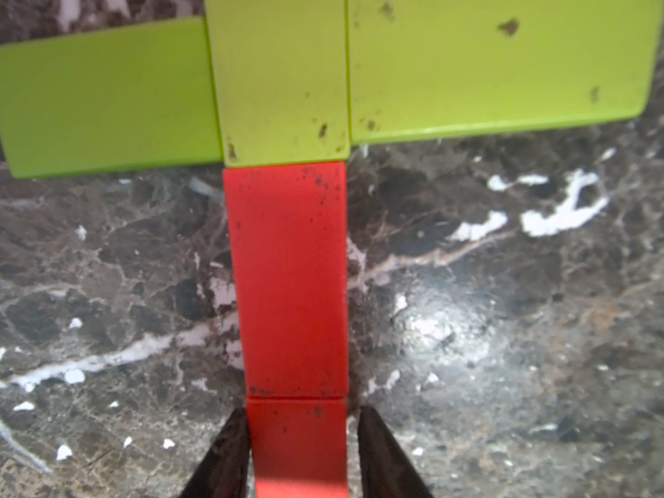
[request] How wide do my fingers need to spread to hold the red rectangular block located at (287, 216)?
A: 1.4 cm
B: 2.8 cm
[reply] B
[request] Quick one: depth of the red rectangular block located at (287, 216)?
A: 3.3 cm
B: 4.9 cm
C: 7.2 cm
D: 10.6 cm
[reply] C
[request] How big is the red rectangular block located at (287, 216) along its longest side?
A: 3.0 cm
B: 2.1 cm
C: 5.9 cm
D: 4.2 cm
[reply] C
